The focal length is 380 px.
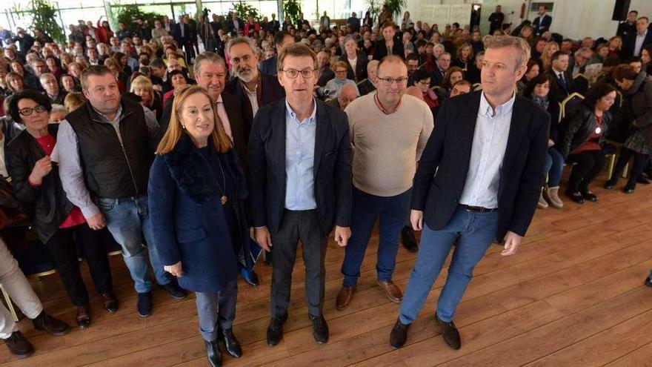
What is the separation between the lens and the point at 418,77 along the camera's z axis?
3.93 m

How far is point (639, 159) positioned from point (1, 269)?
5659mm

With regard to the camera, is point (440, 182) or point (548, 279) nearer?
point (440, 182)

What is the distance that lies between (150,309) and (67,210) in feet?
2.77

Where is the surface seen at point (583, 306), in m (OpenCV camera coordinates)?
(1.77, 0.84, 2.60)

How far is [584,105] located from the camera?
12.4 feet

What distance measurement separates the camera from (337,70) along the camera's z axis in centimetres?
426

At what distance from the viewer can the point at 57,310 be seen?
2.65 m

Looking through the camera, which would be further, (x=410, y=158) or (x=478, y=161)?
(x=410, y=158)

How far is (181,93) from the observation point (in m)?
1.67

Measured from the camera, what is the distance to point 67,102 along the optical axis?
9.96 feet

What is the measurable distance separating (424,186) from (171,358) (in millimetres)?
1782

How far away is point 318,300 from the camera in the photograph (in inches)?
88.8

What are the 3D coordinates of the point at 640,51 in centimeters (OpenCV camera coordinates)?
(614, -257, 739)

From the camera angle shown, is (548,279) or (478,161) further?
(548,279)

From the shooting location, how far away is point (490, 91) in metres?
1.64

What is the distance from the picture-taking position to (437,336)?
7.82ft

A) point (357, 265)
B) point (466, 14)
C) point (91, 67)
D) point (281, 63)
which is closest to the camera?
point (281, 63)

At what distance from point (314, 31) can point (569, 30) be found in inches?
310

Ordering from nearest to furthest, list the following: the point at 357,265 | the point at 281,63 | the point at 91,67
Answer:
1. the point at 281,63
2. the point at 91,67
3. the point at 357,265

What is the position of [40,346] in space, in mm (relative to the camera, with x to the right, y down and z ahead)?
(-1774, 1013, 2354)

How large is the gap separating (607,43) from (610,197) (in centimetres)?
468

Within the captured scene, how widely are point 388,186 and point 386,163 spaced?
149 mm
